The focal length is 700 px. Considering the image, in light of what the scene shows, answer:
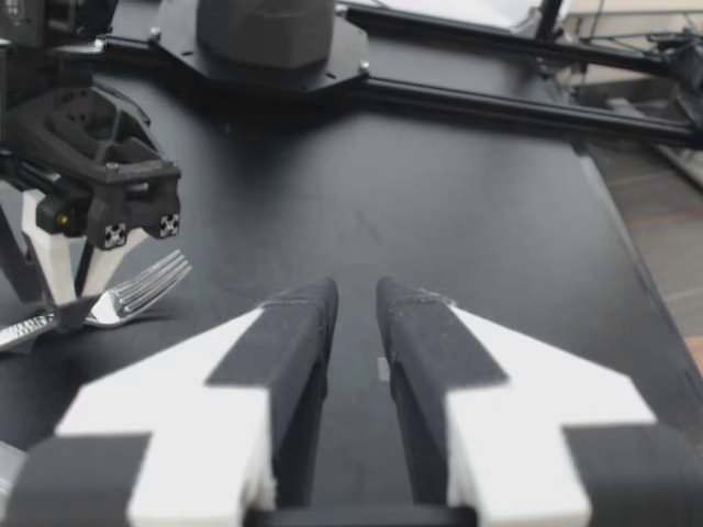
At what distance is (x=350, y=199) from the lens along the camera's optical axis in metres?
0.541

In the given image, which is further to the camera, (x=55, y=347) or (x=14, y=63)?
(x=55, y=347)

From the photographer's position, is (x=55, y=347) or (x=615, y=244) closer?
(x=55, y=347)

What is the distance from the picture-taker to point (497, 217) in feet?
1.835

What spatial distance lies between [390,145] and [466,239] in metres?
0.130

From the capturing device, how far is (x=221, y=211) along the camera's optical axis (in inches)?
19.73

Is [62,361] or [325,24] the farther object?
[325,24]

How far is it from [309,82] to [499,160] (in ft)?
0.596

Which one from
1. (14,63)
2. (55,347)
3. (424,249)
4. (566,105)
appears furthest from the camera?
(566,105)

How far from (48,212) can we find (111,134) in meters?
0.050

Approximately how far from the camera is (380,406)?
39.7 centimetres

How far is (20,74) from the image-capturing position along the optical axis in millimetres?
294

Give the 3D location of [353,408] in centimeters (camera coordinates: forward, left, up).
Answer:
(39.3, 1.1, -8.4)

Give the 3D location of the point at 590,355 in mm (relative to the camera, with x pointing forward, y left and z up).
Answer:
(462, -143, -63)

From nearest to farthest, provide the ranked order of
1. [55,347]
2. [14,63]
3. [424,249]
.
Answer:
[14,63] < [55,347] < [424,249]

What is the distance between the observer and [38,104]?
0.306 metres

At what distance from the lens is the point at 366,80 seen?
66.1cm

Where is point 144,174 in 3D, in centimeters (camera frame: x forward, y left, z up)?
(32.5, 10.6, 4.0)

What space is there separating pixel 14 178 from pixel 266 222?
19.8 cm

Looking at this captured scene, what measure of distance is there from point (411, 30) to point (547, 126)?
213mm

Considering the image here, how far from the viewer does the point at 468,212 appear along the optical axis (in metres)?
0.558

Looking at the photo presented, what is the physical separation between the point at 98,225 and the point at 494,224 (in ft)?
1.058

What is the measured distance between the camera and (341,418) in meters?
0.386
